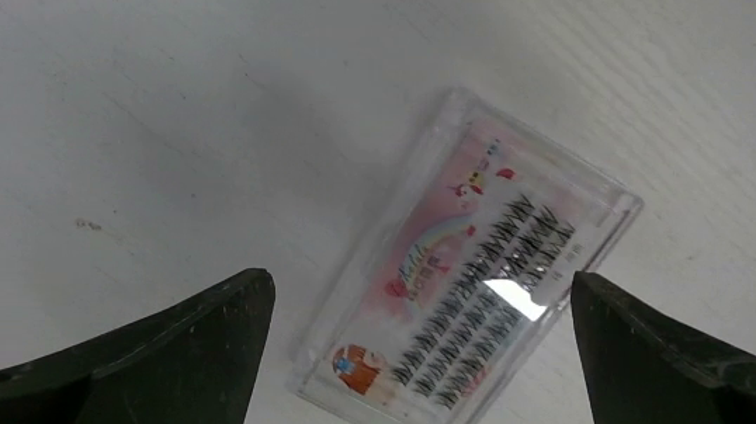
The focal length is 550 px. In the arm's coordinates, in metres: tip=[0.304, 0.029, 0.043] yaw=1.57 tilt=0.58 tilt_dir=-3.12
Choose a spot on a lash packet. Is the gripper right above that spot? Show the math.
Lash packet: pixel (454, 285)
Going straight down, the gripper lands at: (424, 247)
Error right in the image ≈ 0.010 m
Error up in the image ≈ -0.013 m
Image right, in the arm's axes = (cos(yaw), sin(yaw)) = (cos(1.57), sin(1.57)) = (0.001, 1.000)
Image up, in the arm's axes = (-sin(yaw), cos(yaw)) = (-1.000, 0.001)
Move = error right × image right + error up × image up = 0.010 × (0.001, 1.000) + (-0.013) × (-1.000, 0.001) = (0.013, 0.010) m
Target = tip + move = (0.304, 0.029) + (0.013, 0.010) = (0.317, 0.039) m
Distance to move = √(0.013² + 0.010²) = 0.016 m
Lined up (within 0.02 m)? 0.016 < 0.02, so yes
